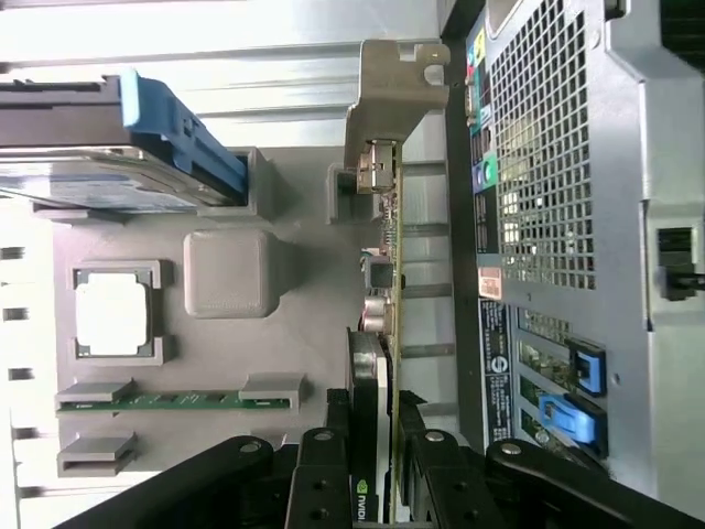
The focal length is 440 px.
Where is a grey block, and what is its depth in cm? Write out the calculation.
Location: (236, 269)
Opposite edges: (238, 228), (238, 317)
Span in the image = 317 − 228 = 89 px
Real span ≈ 2.9 cm
Distance from the camera = focal length × real span ÷ span in the image = 440 × 2.9 ÷ 89 = 14.3 cm
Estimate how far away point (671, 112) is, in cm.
11.6
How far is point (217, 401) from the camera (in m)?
0.26
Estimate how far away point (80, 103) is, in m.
0.13
